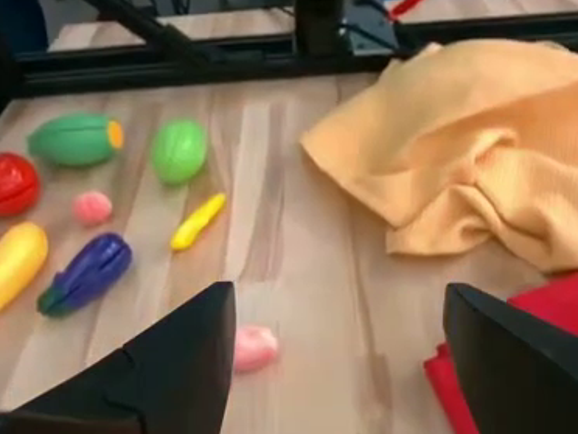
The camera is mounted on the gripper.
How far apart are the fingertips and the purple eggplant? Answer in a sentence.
It measures 29.0 cm.
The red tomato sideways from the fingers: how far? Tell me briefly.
25.5 cm left, approximately.
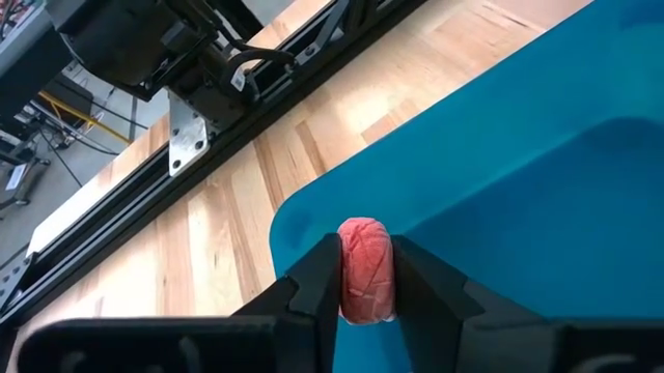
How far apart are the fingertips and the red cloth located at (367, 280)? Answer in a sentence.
It measures 1.8 cm.
